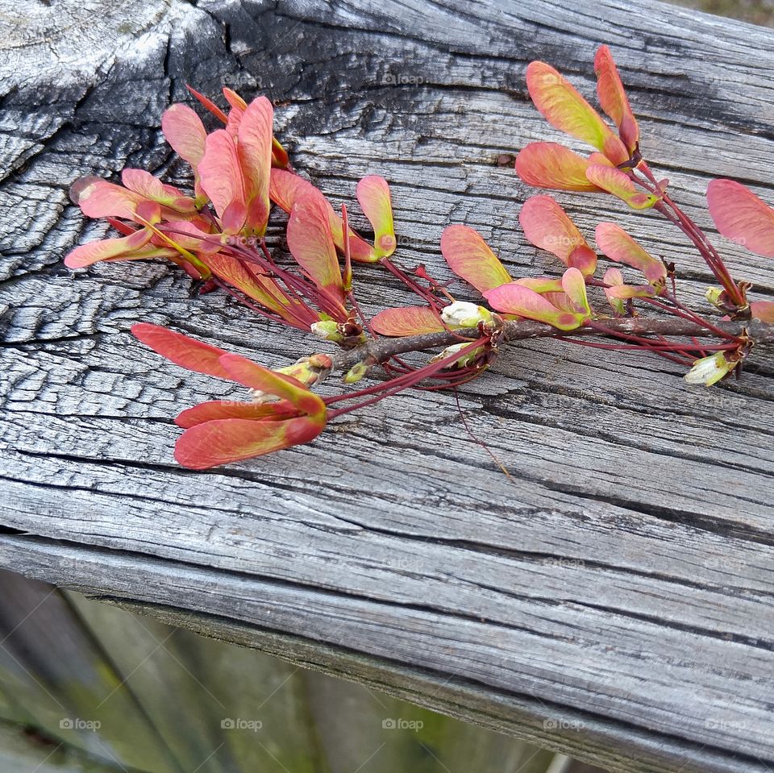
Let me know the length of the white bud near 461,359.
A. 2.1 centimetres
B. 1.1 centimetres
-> B. 1.1 centimetres
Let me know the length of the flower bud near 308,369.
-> 1.0 centimetres
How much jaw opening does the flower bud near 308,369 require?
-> 0.5 centimetres
